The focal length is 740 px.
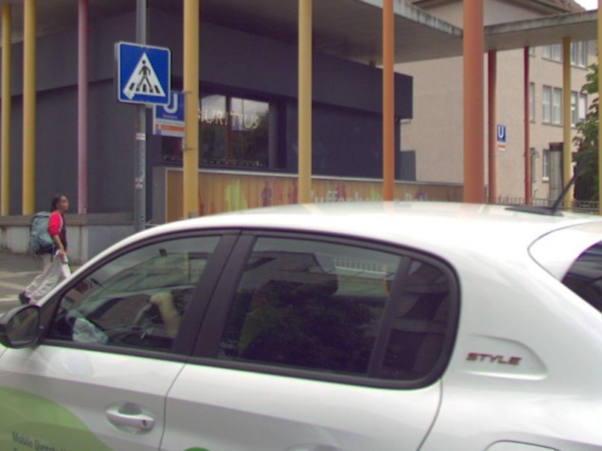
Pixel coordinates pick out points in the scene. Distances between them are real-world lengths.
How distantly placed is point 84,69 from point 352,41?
28.4 feet

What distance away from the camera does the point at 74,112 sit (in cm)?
1796

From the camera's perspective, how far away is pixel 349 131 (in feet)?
74.1

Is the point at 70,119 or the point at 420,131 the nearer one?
the point at 70,119

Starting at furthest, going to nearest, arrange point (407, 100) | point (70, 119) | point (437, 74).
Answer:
point (437, 74), point (407, 100), point (70, 119)

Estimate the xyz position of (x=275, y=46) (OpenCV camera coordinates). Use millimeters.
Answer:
(-675, -4579, 19238)

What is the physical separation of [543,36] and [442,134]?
60.8ft

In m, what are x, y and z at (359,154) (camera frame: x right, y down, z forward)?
(1.82, -2.19, 23.09)

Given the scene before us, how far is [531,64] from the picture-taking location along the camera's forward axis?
41.0m

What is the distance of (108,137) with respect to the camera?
672 inches

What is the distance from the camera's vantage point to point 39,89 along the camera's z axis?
60.8 ft

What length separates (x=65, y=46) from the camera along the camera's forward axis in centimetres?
1784

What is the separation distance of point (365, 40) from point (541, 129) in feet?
74.7

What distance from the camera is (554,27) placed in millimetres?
20292

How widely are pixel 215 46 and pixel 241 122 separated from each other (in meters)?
2.38

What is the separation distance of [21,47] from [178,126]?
817 centimetres

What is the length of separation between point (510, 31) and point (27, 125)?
13361mm

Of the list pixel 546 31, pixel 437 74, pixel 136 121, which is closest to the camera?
pixel 136 121

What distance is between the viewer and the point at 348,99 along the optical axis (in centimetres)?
2193

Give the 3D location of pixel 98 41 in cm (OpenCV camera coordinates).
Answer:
(-476, -422, 1702)

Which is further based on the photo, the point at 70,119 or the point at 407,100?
the point at 407,100

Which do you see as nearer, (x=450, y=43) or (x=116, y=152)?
(x=116, y=152)

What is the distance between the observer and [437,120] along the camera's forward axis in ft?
131
